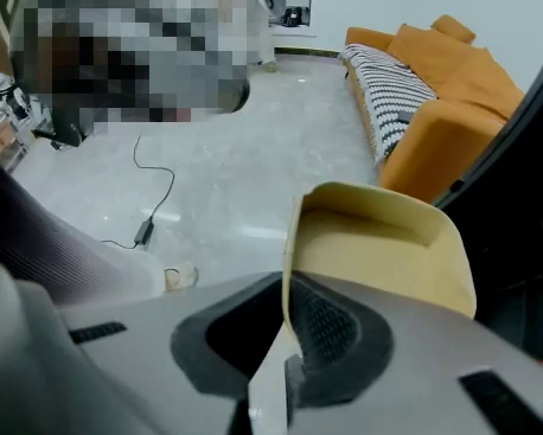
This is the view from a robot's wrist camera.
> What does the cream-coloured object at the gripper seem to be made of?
Smooth plastic
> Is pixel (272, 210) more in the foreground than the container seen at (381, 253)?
No
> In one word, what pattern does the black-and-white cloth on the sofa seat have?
Striped
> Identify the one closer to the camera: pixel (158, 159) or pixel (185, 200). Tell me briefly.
Looks like pixel (185, 200).
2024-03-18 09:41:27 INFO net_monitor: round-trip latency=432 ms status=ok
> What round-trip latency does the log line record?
The recorded round-trip latency is 432 ms.
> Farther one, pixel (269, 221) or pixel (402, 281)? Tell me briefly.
Pixel (269, 221) is deeper.
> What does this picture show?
A gripper holds a cream-coloured open container above a shiny pale floor, with an orange sofa in the background and a black cable on the floor.
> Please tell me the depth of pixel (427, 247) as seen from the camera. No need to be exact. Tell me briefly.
The depth is 14 cm.
